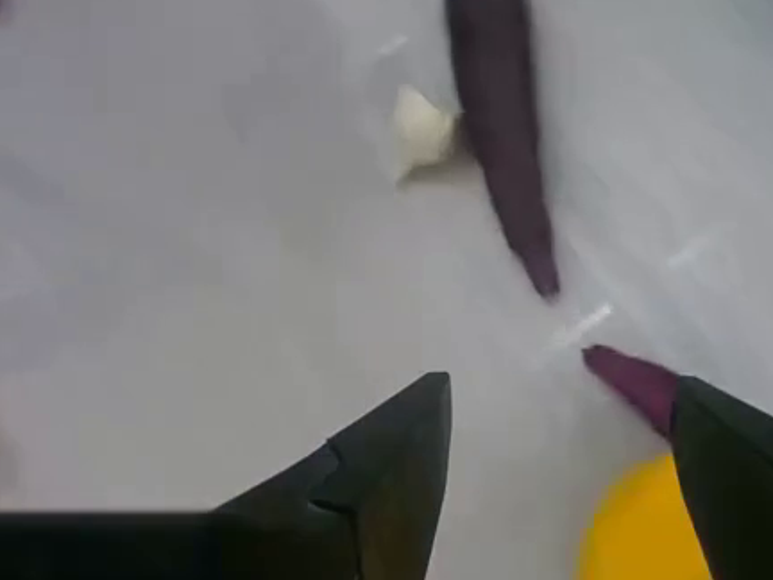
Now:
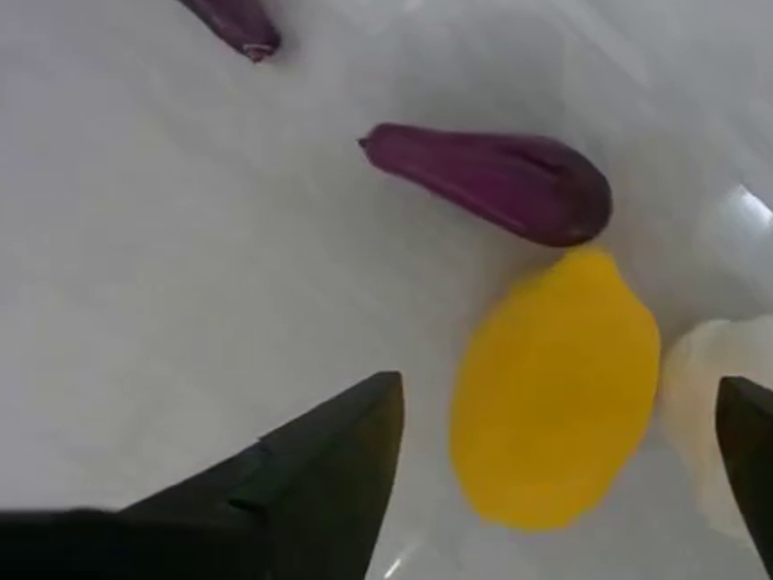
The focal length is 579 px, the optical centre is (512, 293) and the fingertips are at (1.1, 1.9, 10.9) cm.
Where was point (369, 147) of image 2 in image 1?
[588, 353]
